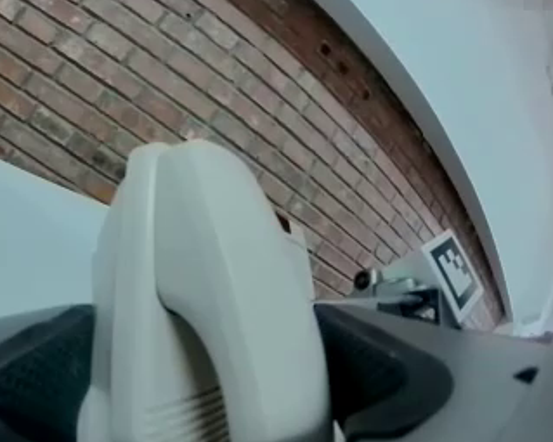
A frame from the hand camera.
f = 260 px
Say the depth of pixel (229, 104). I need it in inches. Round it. 22 inches
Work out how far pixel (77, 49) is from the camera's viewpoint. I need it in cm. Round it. 37 centimeters
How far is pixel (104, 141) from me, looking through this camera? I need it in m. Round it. 0.46 meters
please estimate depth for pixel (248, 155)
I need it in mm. 632 millimeters
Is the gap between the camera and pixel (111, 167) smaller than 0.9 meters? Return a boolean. True
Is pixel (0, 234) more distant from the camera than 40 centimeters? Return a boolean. False
